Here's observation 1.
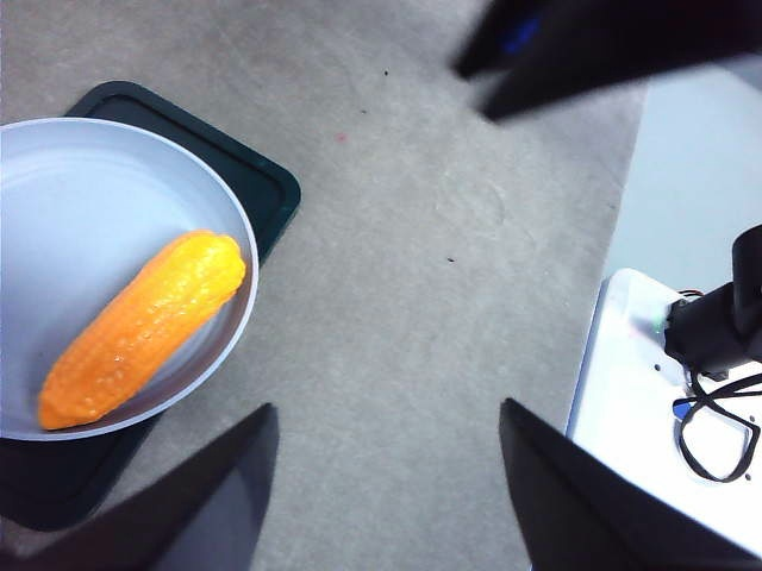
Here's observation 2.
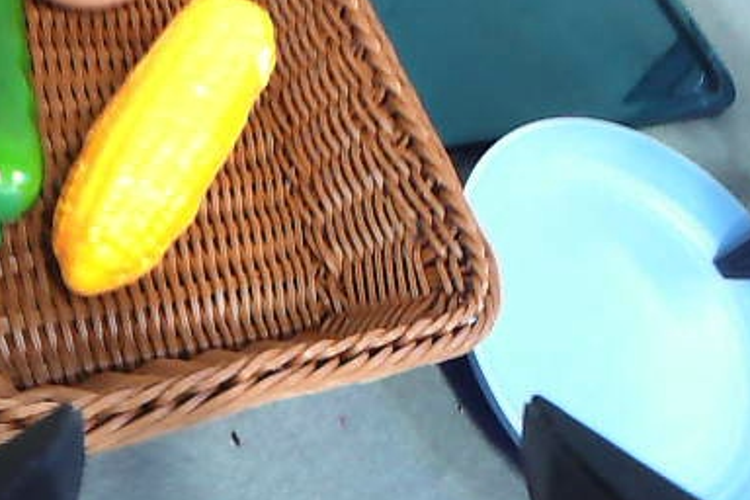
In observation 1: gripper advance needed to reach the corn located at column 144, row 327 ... 164 millimeters
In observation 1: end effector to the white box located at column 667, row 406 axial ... 267 millimeters
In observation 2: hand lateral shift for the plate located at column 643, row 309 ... right by 162 millimeters
